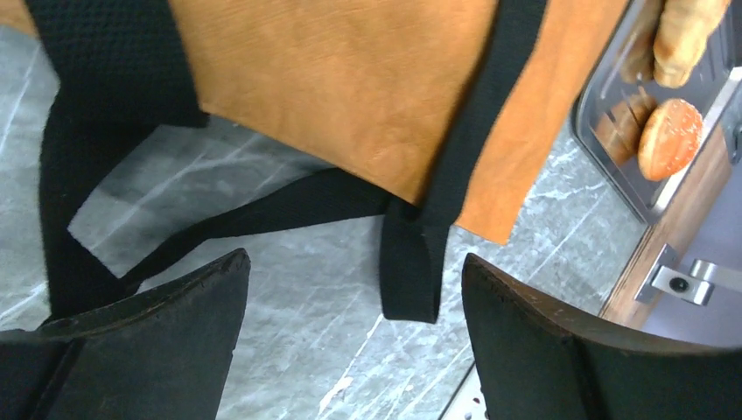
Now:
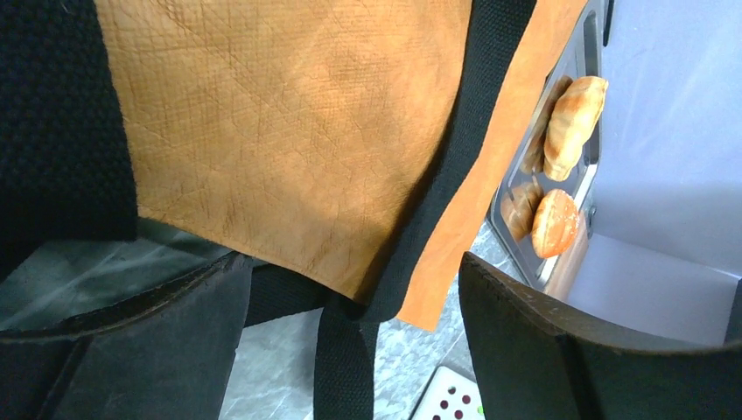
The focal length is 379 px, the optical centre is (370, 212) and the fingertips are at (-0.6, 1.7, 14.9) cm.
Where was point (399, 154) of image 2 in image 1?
[442, 53]
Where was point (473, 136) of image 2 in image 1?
[524, 26]
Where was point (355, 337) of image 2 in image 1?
[417, 239]
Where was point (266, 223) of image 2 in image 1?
[316, 123]
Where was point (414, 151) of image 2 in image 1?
[458, 49]
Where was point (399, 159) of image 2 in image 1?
[442, 59]
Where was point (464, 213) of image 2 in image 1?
[529, 118]
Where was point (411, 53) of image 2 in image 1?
out of view
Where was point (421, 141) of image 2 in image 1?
[464, 37]
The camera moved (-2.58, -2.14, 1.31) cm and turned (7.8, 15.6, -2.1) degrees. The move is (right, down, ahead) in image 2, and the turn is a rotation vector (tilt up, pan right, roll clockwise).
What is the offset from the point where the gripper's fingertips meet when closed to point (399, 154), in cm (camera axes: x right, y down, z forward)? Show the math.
In image 1: (442, 53)
Lens distortion: small
Corrected for the turn = (442, 53) rotated by (-7.8, -15.6, 2.1) degrees = (341, 114)
Parallax in x = 341 - 399 = -58 px
Pixels from centre = 341 - 370 = -29 px
Depth = (focal length · move right - pixels from centre · move ahead) / parallax = (379 · (-2.58) - (-29) · 1.31) / (-58) = (-977.82 - (-37.99)) / (-58) = -939.83 / (-58) = 16.2 cm
Right of the camera = (x - centre x) · depth / focal length = (399 - 370) · 16.2 / 379 = 1.2 cm
Down from the camera = (y - centre y) · depth / focal length = (154 - 212) · 16.2 / 379 = -2.5 cm
Offset = (right, down, depth) - fingertips = (1.2, -2.5, 16.2) - (-0.6, 1.7, 14.9) = (1.8, -4.2, 1.3) cm
Between the fingers? no
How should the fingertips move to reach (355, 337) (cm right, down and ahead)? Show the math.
In image 1: (417, 239)
Lens distortion: small
Corrected for the turn = (417, 239) rotated by (-7.8, -15.6, 2.1) degrees = (311, 292)
Parallax in y = 292 - 337 = -45 px
Pixels from centre = 292 - 212 = 80 px
Depth = (focal length · move down - pixels from centre · move ahead) / parallax = (379 · (-2.14) - 80 · 1.31) / (-45) = (-811.06 - 104.8) / (-45) = -915.86 / (-45) = 20.4 cm
Right of the camera = (x - centre x) · depth / focal length = (355 - 370) · 20.4 / 379 = -0.8 cm
Down from the camera = (y - centre y) · depth / focal length = (337 - 212) · 20.4 / 379 = 6.7 cm
Offset = (right, down, depth) - fingertips = (-0.8, 6.7, 20.4) - (-0.6, 1.7, 14.9) = (-0.2, 5.0, 5.5) cm
Between the fingers? no
